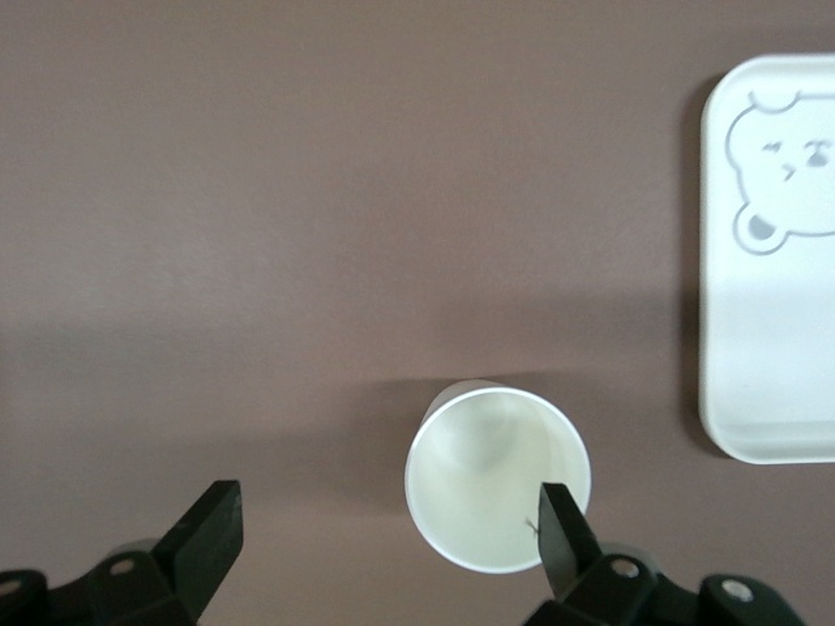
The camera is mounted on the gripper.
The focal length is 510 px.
Q: From the fingertips, how would one move along the gripper's axes to arrive at the tray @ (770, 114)? I need it in cm.
A: right by 20.4; up by 16.5; forward by 13.0
Q: Is the cup right of the gripper or left of it?
A: right
Q: Forward distance along the approach axis, fingertips to the cup? I need it in cm. Digits only.
A: 12.0
